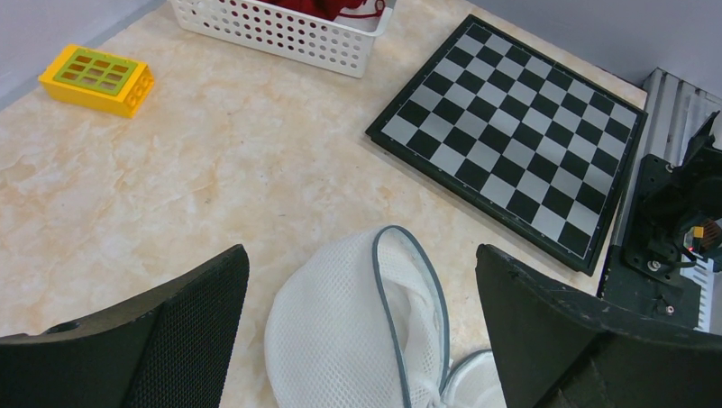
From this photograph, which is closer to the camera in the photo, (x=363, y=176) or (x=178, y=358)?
(x=178, y=358)

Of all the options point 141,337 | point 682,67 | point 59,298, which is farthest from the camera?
point 682,67

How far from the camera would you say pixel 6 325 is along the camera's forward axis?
1.154 feet

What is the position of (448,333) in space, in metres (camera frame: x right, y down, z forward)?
(0.086, 0.128, 0.383)

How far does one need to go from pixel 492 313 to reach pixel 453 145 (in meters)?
0.397

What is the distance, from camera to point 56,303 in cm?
36.6

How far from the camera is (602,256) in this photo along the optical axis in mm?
483

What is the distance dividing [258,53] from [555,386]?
0.562 metres

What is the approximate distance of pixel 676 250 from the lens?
485mm

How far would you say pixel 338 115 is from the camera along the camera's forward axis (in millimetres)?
521

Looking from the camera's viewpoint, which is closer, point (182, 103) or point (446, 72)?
point (182, 103)

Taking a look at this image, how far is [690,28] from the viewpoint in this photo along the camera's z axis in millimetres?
611

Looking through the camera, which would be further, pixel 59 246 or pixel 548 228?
pixel 548 228

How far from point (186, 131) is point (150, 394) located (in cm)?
44.7

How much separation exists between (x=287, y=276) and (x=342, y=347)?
0.410 ft

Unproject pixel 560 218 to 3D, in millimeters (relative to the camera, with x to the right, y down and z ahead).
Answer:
(244, 18, 474)

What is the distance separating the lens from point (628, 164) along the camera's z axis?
0.533m

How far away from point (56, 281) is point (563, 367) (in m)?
0.449

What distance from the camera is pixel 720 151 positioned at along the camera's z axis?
15.44 inches

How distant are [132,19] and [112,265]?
14.73 inches

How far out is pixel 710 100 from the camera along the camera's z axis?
2.152ft

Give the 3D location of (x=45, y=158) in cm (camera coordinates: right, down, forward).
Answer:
(-35.1, -5.0, 43.0)

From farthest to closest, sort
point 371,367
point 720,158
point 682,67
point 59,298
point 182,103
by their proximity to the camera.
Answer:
point 682,67 > point 182,103 > point 720,158 > point 59,298 > point 371,367
